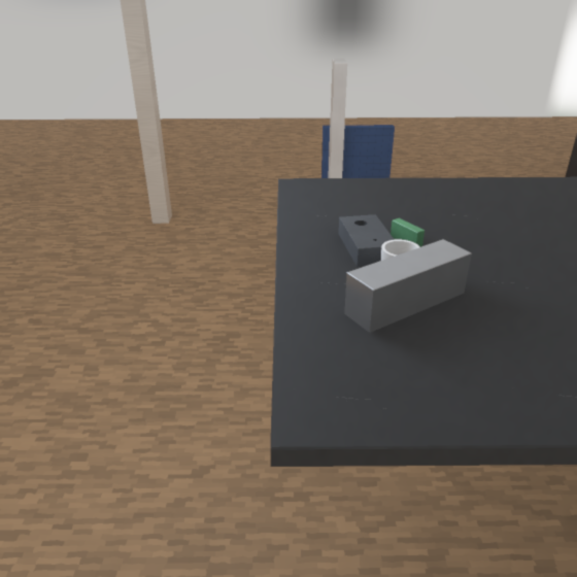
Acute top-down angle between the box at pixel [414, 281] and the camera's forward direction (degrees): 57°
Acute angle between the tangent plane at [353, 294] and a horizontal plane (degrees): 90°
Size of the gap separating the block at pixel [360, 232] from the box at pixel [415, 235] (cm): 2 centimeters
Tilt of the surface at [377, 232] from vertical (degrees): 90°
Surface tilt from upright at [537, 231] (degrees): 90°
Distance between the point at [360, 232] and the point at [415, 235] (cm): 10 centimeters
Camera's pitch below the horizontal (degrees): 31°
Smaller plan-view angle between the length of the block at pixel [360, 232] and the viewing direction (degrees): 9°
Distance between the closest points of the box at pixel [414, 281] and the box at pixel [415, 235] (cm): 10 centimeters
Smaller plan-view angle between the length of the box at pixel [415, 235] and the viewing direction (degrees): 35°
